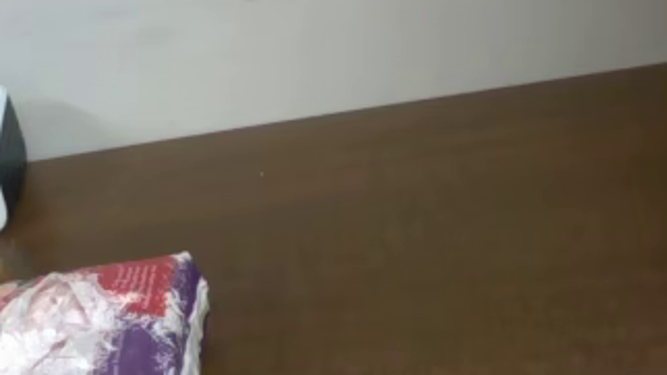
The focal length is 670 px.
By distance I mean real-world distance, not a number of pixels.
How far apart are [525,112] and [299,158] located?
0.625 feet

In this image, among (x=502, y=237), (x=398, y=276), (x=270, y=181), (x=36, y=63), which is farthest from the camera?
(x=36, y=63)

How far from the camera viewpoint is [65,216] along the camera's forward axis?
20.05 inches

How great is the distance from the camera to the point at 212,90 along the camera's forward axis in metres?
0.604

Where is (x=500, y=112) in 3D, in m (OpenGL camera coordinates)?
(0.136, 0.062, -0.593)

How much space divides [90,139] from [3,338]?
35.5 centimetres

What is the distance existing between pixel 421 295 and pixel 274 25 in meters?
0.297

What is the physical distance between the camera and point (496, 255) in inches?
16.37

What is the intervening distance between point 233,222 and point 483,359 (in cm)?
20.8

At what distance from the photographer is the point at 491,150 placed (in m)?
0.535

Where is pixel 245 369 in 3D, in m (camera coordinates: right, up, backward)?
(-0.046, -0.095, -0.347)

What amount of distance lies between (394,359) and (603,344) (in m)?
0.099

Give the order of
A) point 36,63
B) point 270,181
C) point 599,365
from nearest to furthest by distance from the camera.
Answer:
point 599,365 → point 270,181 → point 36,63

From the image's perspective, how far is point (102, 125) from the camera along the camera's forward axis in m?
0.606

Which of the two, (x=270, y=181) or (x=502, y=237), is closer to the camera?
(x=502, y=237)

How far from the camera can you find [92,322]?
11.53 inches

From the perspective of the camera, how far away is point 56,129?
601mm

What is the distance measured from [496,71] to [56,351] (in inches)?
18.67

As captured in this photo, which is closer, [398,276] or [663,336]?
[663,336]

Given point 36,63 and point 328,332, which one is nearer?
point 328,332

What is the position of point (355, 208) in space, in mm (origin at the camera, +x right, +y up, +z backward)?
(13, -15, -480)

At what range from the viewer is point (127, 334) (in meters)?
0.286

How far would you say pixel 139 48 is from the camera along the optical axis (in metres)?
0.577
